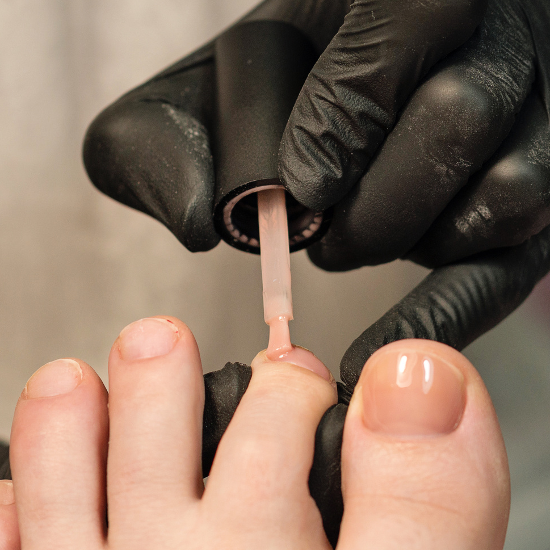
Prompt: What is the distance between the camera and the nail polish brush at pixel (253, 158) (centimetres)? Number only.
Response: 12.0

